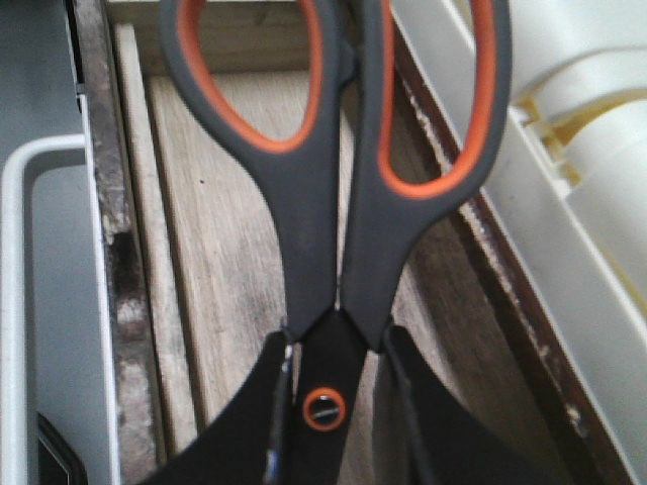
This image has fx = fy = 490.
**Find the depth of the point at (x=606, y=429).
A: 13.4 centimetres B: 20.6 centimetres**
A

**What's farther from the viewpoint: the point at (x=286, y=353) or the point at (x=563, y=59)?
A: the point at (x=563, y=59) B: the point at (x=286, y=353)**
A

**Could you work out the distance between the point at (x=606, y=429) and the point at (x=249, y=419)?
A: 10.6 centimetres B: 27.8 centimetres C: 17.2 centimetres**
A

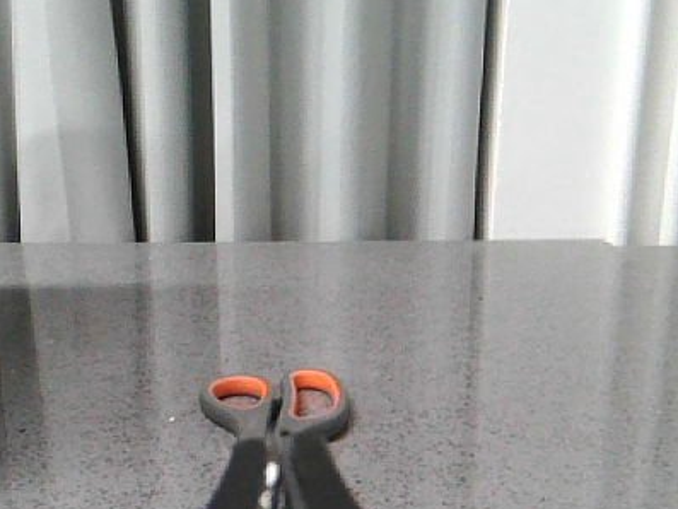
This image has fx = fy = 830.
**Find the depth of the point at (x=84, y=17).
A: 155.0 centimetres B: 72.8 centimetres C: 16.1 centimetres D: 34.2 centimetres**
B

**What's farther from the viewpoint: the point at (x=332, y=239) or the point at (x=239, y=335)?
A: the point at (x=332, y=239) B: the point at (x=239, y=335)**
A

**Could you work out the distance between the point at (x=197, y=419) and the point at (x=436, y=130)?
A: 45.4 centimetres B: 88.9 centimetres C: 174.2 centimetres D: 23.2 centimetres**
A

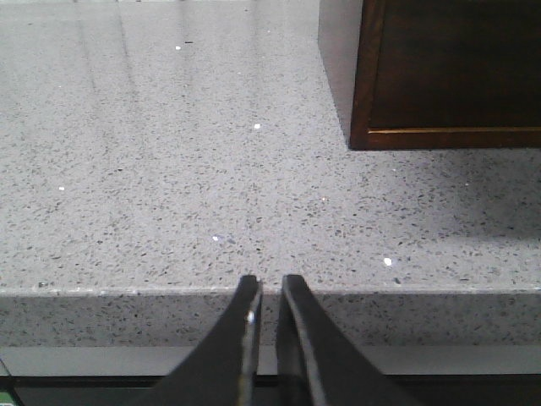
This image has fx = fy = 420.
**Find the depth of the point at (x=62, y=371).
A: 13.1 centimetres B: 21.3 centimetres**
B

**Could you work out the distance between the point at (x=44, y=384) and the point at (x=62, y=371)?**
1.2 centimetres

